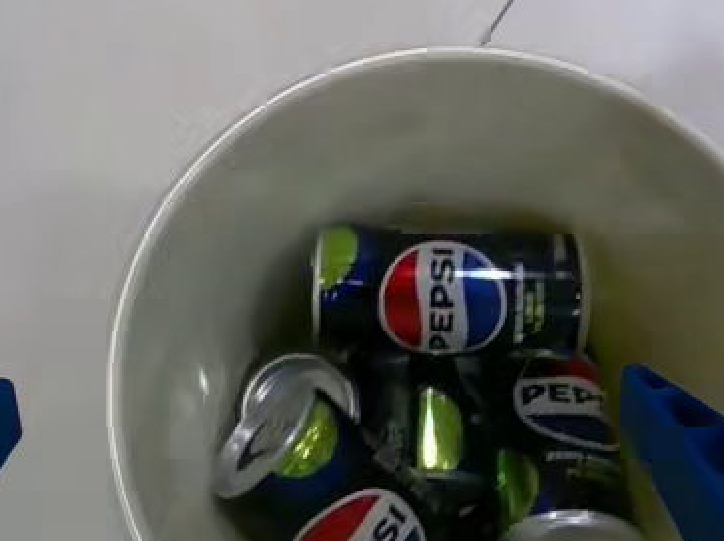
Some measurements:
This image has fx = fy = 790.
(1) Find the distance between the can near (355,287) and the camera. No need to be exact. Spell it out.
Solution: three hundred seven millimetres
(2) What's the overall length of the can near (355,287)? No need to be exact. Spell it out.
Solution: one hundred five millimetres
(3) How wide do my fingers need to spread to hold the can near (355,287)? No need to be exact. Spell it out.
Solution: forty-seven millimetres
